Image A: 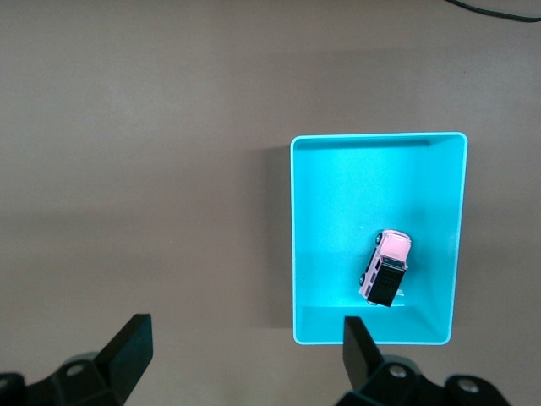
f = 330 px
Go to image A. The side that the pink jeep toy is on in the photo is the right.
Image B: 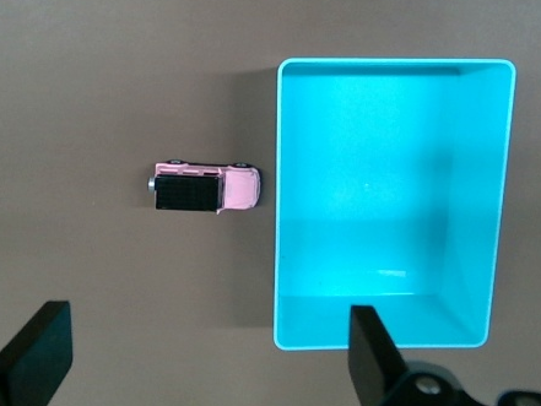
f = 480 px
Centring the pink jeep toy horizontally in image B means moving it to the right.
